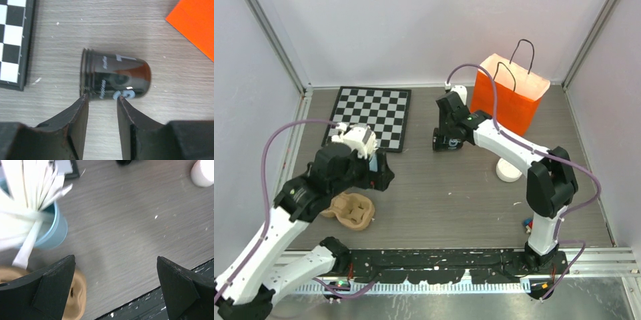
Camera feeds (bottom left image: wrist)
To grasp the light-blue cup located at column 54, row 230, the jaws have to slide left.
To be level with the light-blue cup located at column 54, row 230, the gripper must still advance 0.08 metres.
